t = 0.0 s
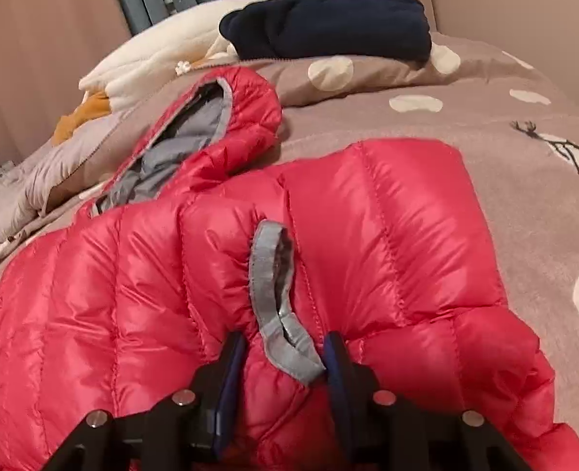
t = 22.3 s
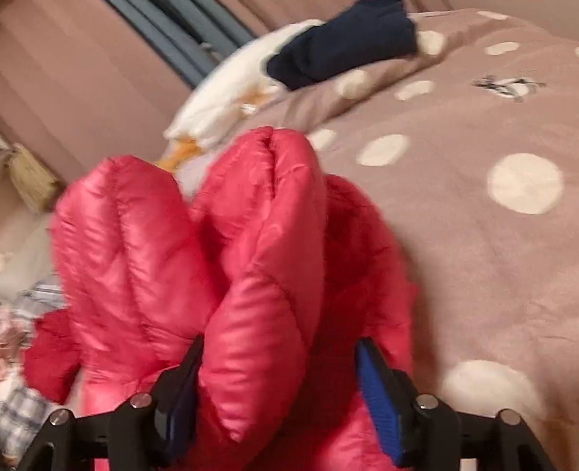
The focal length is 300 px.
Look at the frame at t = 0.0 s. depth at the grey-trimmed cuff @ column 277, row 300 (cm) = 11.2
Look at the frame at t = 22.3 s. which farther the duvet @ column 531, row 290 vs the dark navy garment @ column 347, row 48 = dark navy garment
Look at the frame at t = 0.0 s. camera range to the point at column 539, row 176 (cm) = 17.0
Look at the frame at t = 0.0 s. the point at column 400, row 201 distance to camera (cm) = 11.7
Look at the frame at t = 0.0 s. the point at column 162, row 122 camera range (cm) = 30.3
